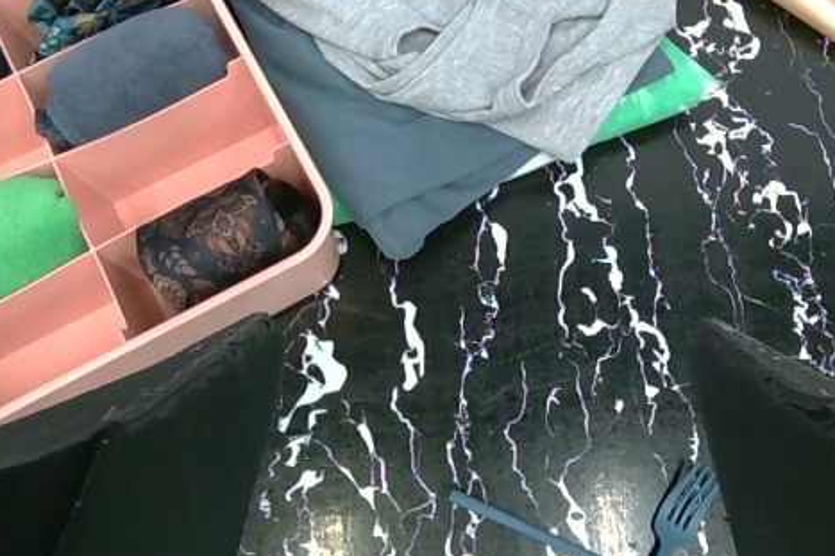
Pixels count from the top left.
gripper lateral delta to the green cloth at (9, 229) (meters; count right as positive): -0.239
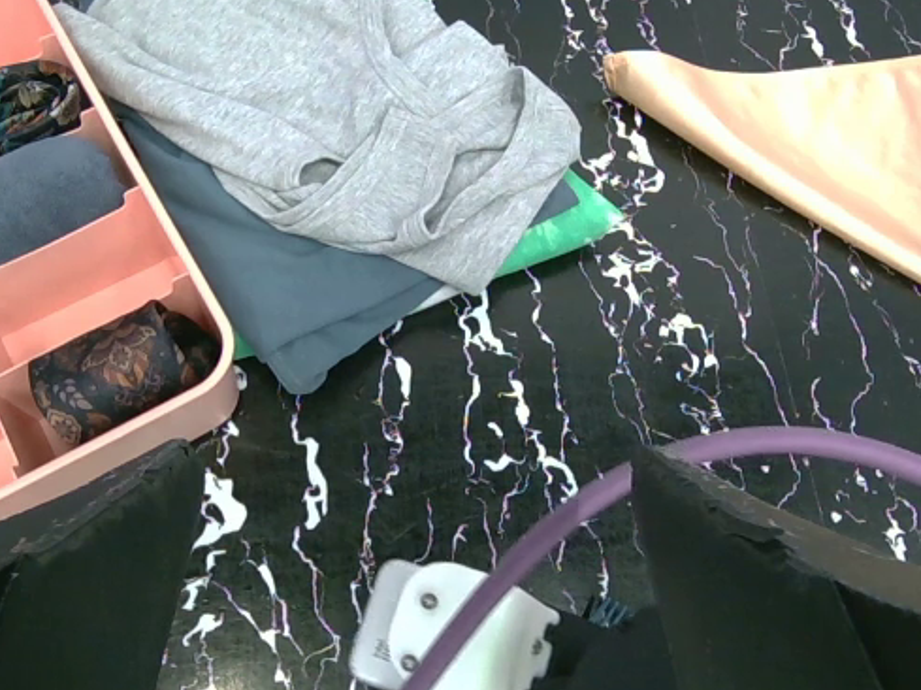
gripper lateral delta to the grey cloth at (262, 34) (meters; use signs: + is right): -0.106
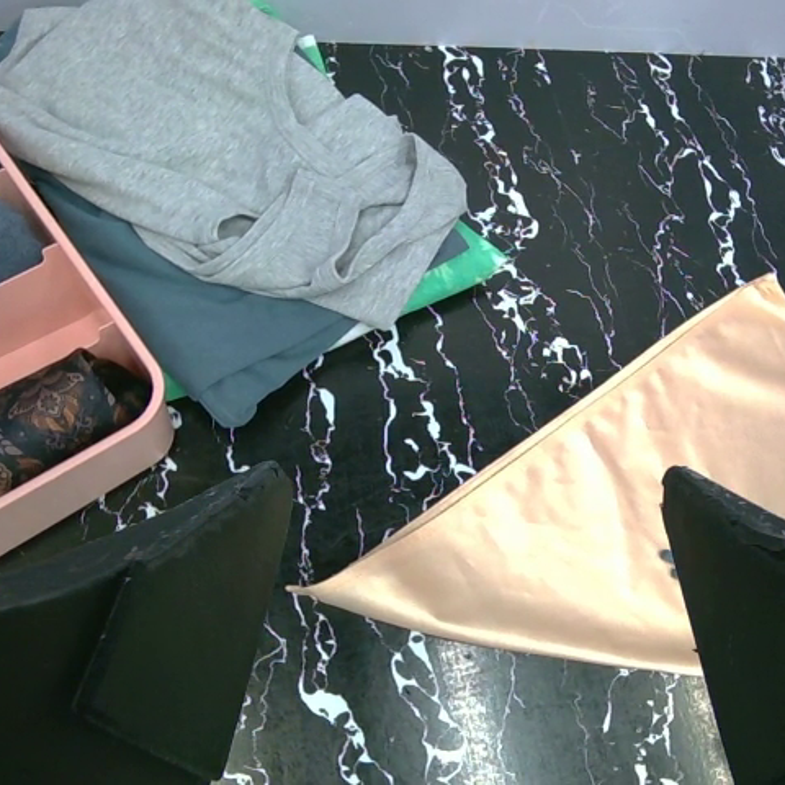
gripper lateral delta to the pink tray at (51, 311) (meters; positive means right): -0.268
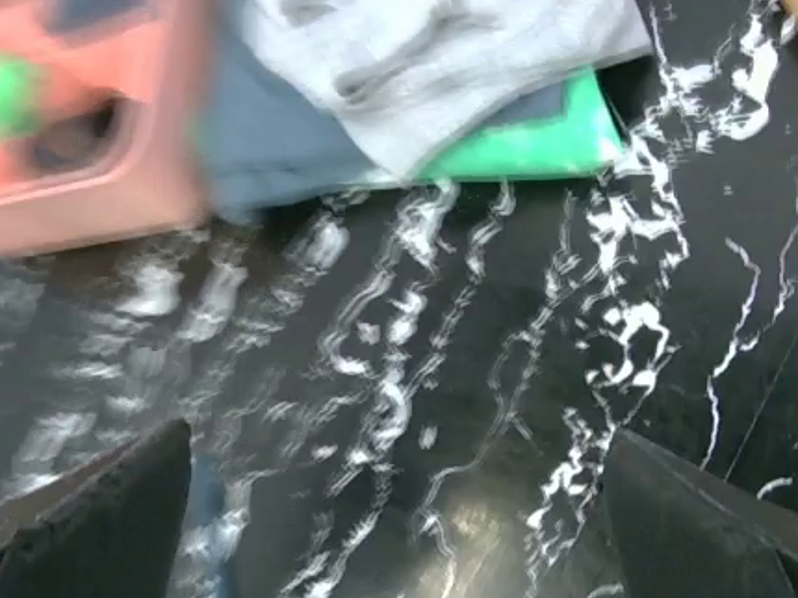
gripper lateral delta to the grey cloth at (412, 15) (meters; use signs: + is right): 0.011
